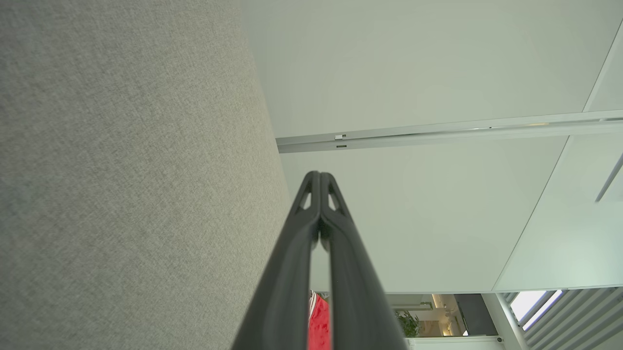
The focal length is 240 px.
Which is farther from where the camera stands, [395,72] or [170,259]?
[395,72]

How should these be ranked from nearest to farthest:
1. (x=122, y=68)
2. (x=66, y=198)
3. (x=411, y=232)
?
(x=66, y=198)
(x=122, y=68)
(x=411, y=232)

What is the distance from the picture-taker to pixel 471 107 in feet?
2.287

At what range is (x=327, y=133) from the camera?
2.552 feet

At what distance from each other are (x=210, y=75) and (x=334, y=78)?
49.8 cm

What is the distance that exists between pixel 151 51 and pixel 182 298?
0.191 meters

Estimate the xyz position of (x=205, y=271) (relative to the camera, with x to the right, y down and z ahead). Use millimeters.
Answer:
(-95, 96, 215)

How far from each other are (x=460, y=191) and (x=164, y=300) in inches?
37.34

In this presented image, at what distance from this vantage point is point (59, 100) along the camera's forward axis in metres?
0.112

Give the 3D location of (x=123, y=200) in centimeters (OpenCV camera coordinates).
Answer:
(-11.5, 2.1, 14.4)

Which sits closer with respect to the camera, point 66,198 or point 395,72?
point 66,198

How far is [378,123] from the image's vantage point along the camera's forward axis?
74.5 cm

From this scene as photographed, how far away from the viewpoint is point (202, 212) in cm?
21.5

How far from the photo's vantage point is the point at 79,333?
0.385 ft

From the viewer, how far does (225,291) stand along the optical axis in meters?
0.242

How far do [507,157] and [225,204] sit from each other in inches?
35.93

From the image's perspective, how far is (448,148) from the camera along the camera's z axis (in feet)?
2.538

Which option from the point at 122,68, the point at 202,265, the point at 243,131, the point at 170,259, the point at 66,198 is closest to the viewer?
the point at 66,198

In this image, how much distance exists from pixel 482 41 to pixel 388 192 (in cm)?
53.7

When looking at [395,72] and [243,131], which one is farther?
[395,72]

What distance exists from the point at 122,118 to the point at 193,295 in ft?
0.496

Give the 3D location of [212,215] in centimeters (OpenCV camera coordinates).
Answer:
(-9.4, 4.7, 23.0)

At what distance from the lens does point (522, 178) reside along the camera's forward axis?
0.804 meters
